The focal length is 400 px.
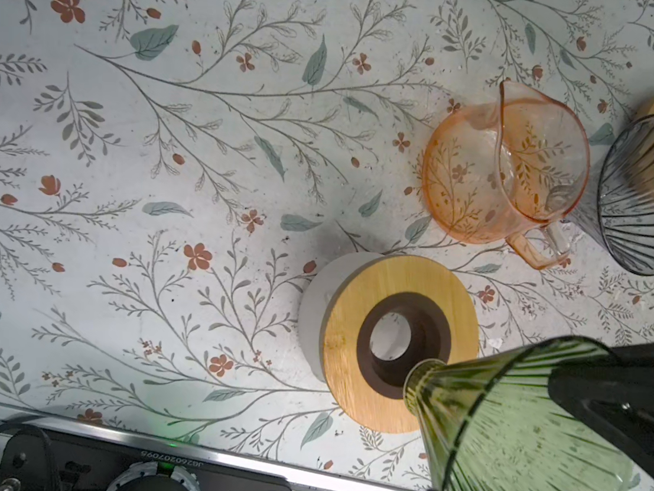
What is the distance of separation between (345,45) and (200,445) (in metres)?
0.305

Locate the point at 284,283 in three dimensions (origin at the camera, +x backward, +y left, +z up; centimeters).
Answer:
(-31.1, 3.2, -2.9)

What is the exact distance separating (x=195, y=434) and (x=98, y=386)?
7.5cm

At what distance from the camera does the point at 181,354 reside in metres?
0.294

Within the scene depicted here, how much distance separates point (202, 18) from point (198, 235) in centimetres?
13.9

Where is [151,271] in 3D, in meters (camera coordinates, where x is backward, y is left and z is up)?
(-0.289, 0.124, -0.018)

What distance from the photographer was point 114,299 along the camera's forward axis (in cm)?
28.4

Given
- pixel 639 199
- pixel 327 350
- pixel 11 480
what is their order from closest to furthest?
pixel 327 350
pixel 11 480
pixel 639 199

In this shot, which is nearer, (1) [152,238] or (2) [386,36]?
(1) [152,238]

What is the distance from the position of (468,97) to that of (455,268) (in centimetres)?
13.5

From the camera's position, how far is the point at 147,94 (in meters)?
0.288

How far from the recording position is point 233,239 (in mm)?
302

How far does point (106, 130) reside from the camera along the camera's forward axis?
28.2 cm

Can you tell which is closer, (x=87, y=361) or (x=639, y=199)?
(x=87, y=361)

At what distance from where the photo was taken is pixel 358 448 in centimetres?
32.7

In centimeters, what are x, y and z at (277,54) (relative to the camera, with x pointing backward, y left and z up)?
(-30.6, 3.5, 12.8)

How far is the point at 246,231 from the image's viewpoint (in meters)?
0.303

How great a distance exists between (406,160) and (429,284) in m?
0.132

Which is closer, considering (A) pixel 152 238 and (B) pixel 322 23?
(A) pixel 152 238

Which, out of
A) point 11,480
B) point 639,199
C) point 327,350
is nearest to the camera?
point 327,350

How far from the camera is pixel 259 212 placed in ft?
1.002

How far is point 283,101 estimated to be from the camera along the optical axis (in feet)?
1.011

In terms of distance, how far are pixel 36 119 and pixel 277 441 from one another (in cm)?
26.7
